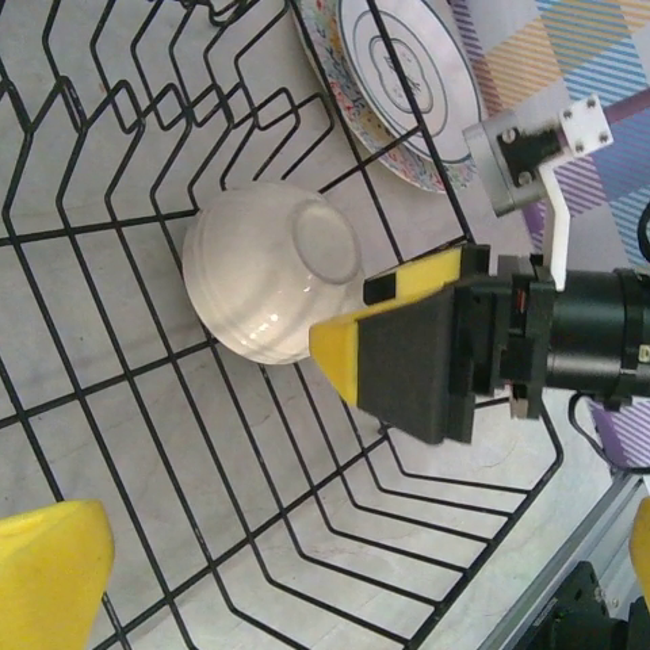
Input: left/right distance from the fingertips to the bowl seen at (272, 291)
(in cm) Reply in plain English.
Output: The sideways correction needed to align the end effector with the bowl seen at (272, 291) is 4.9 cm left.
Input: How much more must the gripper move forward for its fingers to be level with the bowl seen at (272, 291)? (in cm) Reply in plain English.
Output: The along-axis distance from the fingertips to the bowl seen at (272, 291) works out to 19.2 cm.
